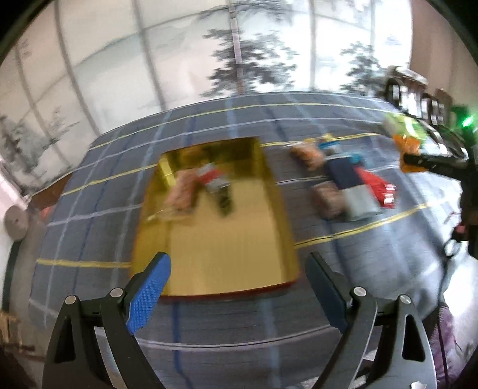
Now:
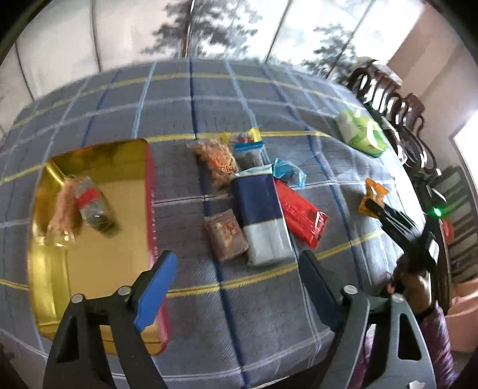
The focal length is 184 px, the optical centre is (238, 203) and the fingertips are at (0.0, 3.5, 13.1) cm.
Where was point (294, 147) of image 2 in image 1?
[357, 146]
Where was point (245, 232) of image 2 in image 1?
[343, 193]
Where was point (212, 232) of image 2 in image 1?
[319, 195]
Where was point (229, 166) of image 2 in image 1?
[320, 155]
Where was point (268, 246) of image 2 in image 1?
[361, 202]
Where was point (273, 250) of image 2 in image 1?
[365, 205]
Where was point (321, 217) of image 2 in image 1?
[391, 187]
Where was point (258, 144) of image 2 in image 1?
[333, 142]
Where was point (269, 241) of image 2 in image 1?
[361, 199]
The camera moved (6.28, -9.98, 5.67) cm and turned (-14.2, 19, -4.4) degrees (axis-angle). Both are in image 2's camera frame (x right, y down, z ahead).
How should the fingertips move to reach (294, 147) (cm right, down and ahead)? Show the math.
In image 1: (357, 146)
Lens distortion: too large to triangulate
Depth by eye ≈ 30.7 cm
Right of the camera ≈ 10.0 cm
Down from the camera ≈ -9.8 cm
Offset = (right, down, depth) - fingertips = (10.0, -9.8, 30.7) - (0.0, 3.5, 13.1) = (10.0, -13.3, 17.6) cm
If I closed now, would that point be between the fingertips? no
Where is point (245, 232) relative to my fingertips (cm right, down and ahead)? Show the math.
In image 1: (343, 193)
Lens distortion: large, but it has little effect on this depth
Corrected for the turn = (343, 193) rotated by (14.2, -19, 4.4) degrees = (277, 155)
Parallax in y = 155 - 232 = -77 px
Pixels from centre = 155 - 203 = -48 px
Depth = (focal length * move down - pixels from centre * move ahead) / parallax = (184 * (-9.98) - (-48) * 5.67) / (-77) = (-1836.32 - (-272.16)) / (-77) = -1564.16 / (-77) = 20.3 cm
Right of the camera = (x - centre x) * depth / focal length = (245 - 238) * 20.3 / 184 = 0.8 cm
Down from the camera = (y - centre y) * depth / focal length = (232 - 203) * 20.3 / 184 = 3.2 cm
Offset = (right, down, depth) - fingertips = (0.8, 3.2, 20.3) - (0.0, 3.5, 13.1) = (0.8, -0.3, 7.2) cm
If I closed now, would that point be between the fingertips? no
